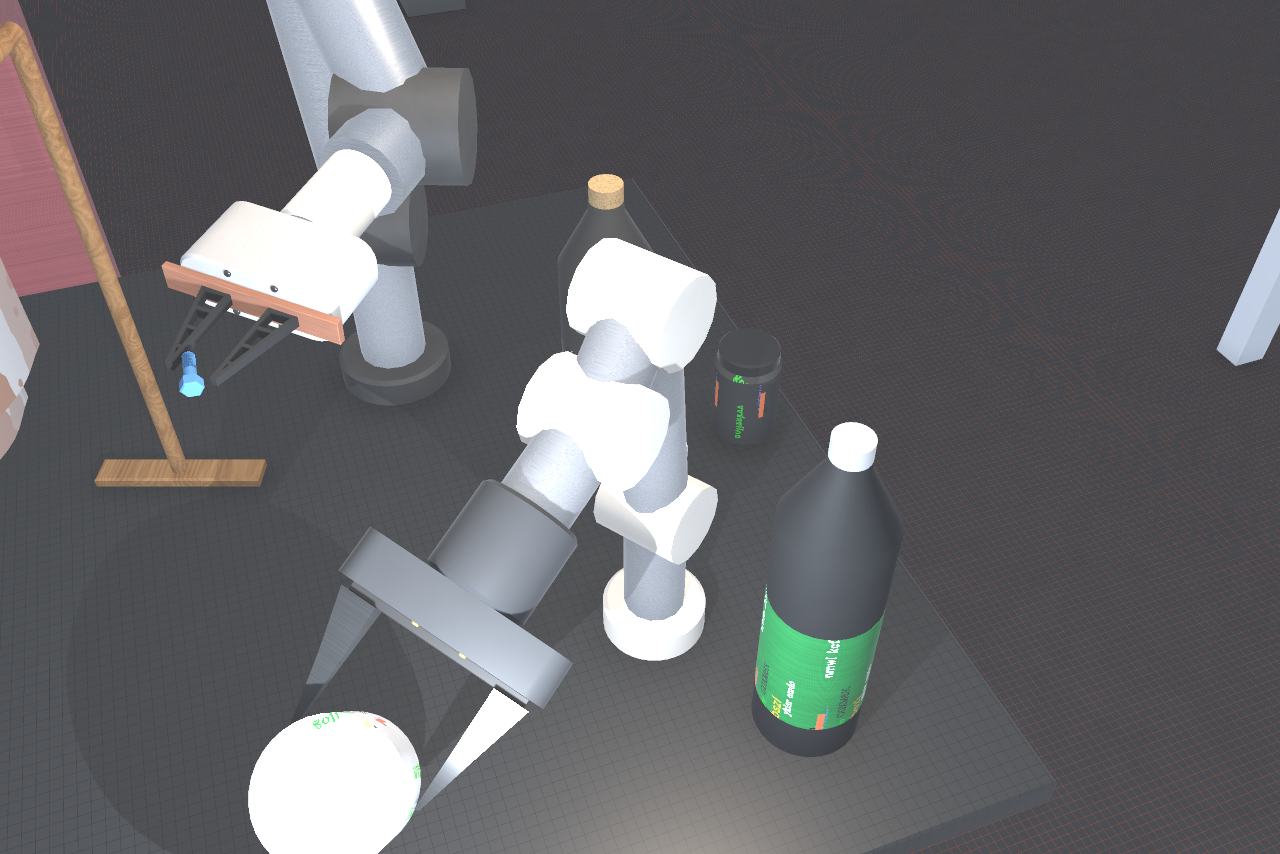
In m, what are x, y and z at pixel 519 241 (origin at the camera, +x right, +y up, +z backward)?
(-0.152, 0.234, -1.446)

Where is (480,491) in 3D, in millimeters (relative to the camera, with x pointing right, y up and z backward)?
(-98, -40, -708)

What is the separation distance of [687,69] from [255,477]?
9.094 feet

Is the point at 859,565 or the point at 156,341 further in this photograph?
the point at 156,341

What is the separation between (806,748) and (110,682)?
58.2cm

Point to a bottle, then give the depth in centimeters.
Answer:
(825, 598), 78.2 centimeters

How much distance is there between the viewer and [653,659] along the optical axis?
38.53 inches

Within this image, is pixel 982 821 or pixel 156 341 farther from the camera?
pixel 156 341

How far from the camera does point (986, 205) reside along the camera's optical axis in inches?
118.94

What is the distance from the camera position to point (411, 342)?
1202 millimetres

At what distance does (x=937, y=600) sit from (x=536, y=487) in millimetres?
1512

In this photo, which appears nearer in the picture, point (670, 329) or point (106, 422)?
point (670, 329)

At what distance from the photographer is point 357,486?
1.134 m

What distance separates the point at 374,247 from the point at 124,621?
40.6cm

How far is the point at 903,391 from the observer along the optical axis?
2.479m

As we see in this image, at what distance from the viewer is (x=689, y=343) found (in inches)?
29.57

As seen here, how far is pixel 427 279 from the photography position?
138.6 cm

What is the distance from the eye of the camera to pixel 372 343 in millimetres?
1191
